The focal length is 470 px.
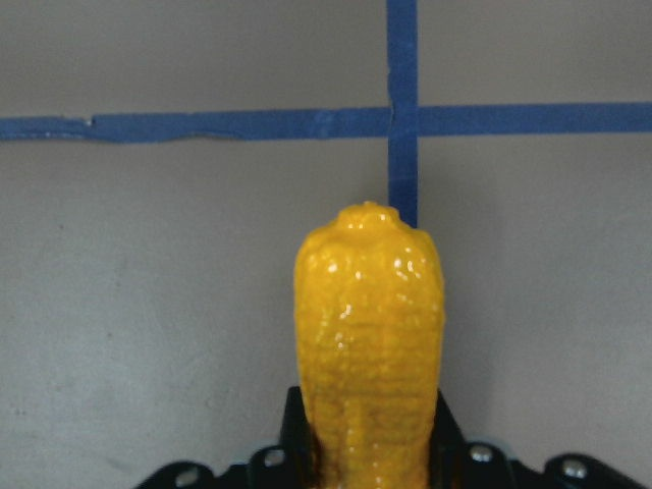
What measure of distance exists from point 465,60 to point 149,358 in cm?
14.9

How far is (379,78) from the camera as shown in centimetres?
15.3

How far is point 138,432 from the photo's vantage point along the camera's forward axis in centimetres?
17.3

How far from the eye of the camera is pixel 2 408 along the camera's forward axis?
17.3 cm

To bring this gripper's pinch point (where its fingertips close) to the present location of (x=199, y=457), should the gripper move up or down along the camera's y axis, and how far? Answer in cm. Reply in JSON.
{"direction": "down", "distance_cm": 2.0}

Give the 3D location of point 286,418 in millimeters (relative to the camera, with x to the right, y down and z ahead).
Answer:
(-13, 51, 135)

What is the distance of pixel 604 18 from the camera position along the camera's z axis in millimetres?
148

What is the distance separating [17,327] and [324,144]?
12.8 cm

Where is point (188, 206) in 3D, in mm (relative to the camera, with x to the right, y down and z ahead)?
(-49, -12, 161)

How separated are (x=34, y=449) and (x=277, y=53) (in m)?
0.169

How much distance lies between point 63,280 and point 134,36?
87 mm

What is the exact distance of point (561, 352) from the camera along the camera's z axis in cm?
16.4

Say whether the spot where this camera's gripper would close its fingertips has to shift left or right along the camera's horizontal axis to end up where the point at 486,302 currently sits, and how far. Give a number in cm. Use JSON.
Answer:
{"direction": "right", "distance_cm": 4.2}

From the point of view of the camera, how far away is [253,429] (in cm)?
17.2

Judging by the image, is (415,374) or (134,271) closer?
(415,374)

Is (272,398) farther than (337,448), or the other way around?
(272,398)

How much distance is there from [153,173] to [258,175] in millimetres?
36

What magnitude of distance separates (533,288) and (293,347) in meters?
0.086

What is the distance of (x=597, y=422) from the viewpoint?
0.168m

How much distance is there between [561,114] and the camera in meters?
0.153

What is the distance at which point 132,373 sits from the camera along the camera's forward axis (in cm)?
17.0

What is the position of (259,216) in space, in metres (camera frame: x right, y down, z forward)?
(-0.025, -0.009, 0.161)

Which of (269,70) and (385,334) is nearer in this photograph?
(385,334)

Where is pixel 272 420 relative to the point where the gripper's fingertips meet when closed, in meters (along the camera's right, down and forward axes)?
(-0.032, 0.005, 0.011)

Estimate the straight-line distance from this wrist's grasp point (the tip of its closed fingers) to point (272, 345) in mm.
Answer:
40
